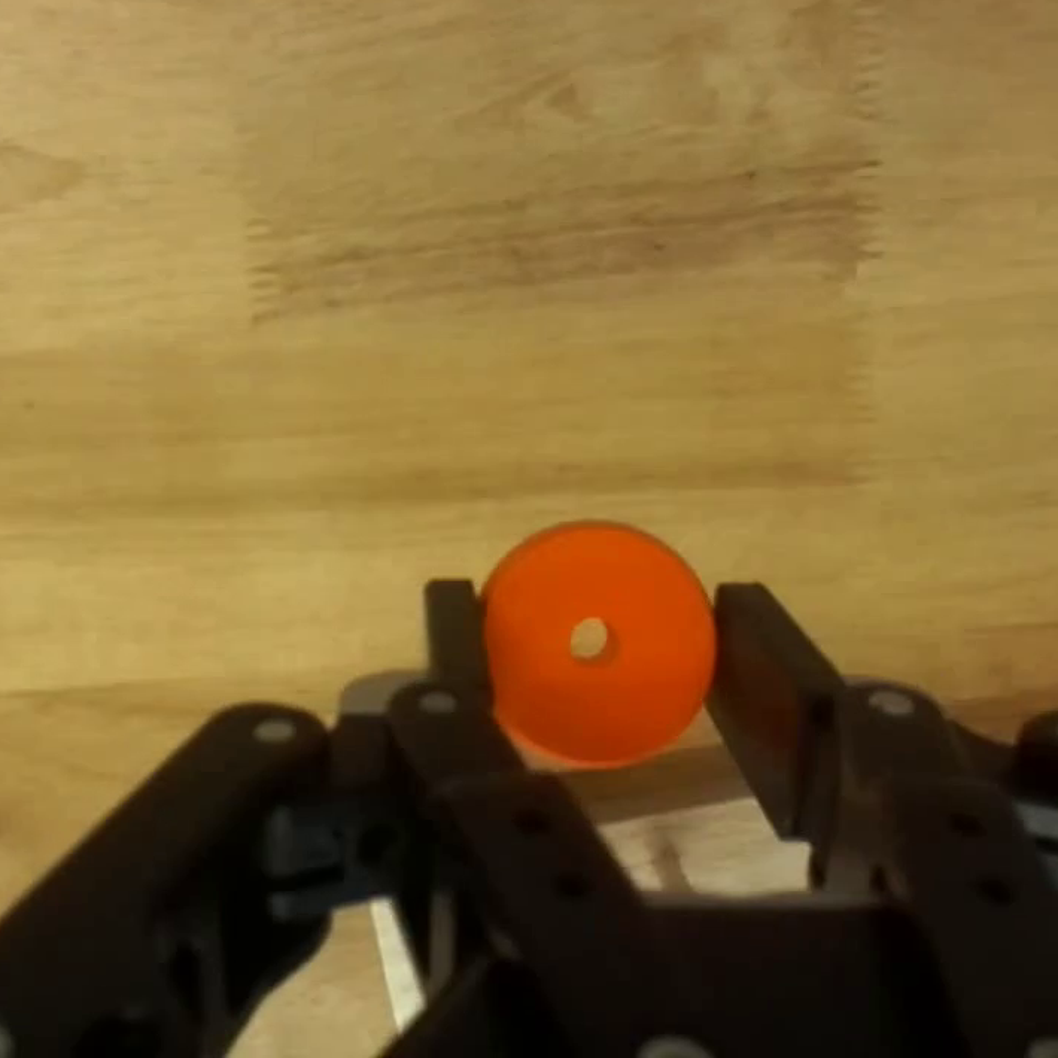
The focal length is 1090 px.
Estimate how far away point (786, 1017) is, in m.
0.083
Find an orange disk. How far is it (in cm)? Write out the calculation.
Location: (645, 695)
Opposite edges: (599, 522), (599, 769)
Apparent size = 769 − 522 = 247 px
Physical size ≈ 3.8 cm
Distance = focal length × physical size / apparent size = 1090 × 3.8 / 247 = 16.8 cm
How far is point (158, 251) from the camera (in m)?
0.233
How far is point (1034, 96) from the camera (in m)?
0.229
